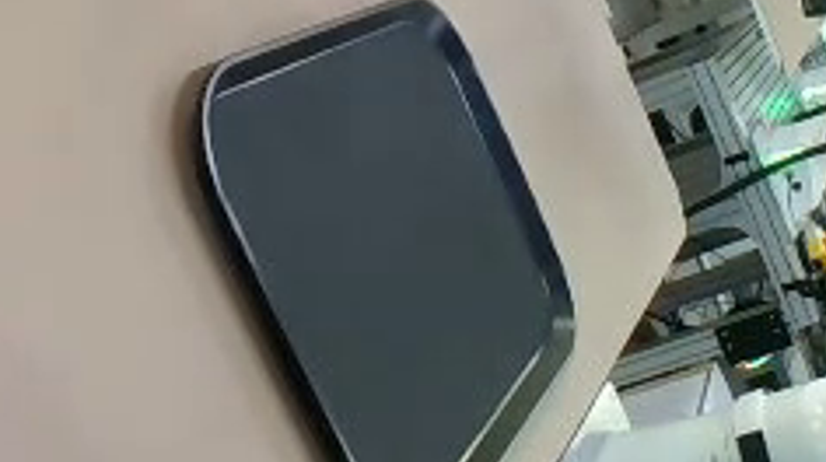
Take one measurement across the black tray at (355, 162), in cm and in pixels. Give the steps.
Physical span ≈ 25.8 cm
Edges: (293, 39), (498, 457)
Span in pixels = √((498 - 293)² + (457 - 39)²) = 466 px
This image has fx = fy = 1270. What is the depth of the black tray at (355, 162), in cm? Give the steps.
Distance = focal length · physical span / span in pixels = 1270 · 25.8 / 466 = 70.3 cm
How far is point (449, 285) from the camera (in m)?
0.74
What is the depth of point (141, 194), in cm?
50.9
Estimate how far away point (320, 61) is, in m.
0.68
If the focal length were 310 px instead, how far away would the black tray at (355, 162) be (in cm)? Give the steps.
Distance = focal length · physical span / span in pixels = 310 · 25.8 / 466 = 17.2 cm
